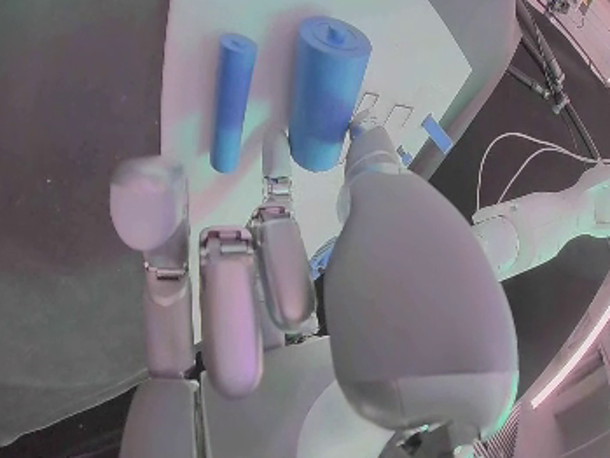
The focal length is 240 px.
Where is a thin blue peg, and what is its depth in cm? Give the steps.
Location: (233, 98)
Edges: (226, 173), (239, 36)
Size in pixels = √((239 - 226)² + (173 - 36)²) = 138 px
Actual size ≈ 4.9 cm
Depth = focal length · actual size / size in pixels = 240 · 4.9 / 138 = 8.5 cm
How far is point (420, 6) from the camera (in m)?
0.135
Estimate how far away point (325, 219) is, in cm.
28.6
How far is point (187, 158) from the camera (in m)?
0.101
